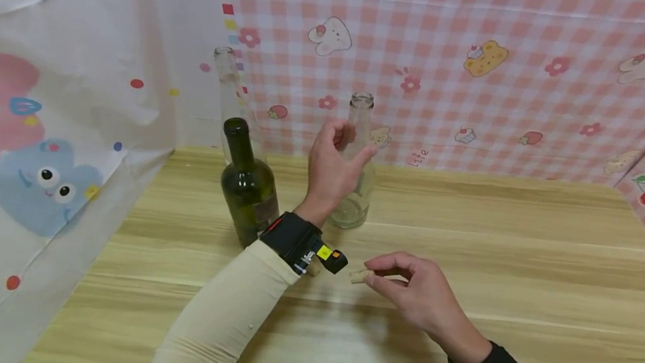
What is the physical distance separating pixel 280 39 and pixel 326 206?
1.074ft

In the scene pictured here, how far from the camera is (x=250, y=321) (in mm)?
389

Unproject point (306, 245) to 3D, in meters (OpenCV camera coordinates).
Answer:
(-0.020, 0.089, 0.426)

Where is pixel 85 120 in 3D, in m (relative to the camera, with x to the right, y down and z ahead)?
(-0.362, -0.105, 0.522)

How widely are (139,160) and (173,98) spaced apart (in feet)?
0.494

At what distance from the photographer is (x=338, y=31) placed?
526mm

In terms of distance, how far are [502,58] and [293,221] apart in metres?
0.447

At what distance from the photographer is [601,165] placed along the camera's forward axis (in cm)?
67.0

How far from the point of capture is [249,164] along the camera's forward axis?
0.448 metres

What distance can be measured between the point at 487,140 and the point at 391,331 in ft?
1.453

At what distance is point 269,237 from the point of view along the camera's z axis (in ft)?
1.387

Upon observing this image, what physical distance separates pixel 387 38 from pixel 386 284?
411 mm

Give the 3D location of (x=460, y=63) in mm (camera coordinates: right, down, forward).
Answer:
(231, -220, 537)

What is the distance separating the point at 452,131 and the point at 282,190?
1.245 ft

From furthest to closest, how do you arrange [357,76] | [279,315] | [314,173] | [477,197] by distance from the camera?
[477,197]
[357,76]
[279,315]
[314,173]

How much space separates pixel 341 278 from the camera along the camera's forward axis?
0.561 metres

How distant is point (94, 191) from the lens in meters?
0.559

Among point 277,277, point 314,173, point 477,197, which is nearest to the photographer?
point 277,277

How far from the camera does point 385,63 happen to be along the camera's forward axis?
556mm

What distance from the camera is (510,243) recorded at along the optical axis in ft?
1.975

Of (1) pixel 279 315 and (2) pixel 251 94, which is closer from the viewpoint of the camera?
(1) pixel 279 315

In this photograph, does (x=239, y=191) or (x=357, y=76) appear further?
(x=357, y=76)

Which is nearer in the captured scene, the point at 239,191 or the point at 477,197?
the point at 239,191
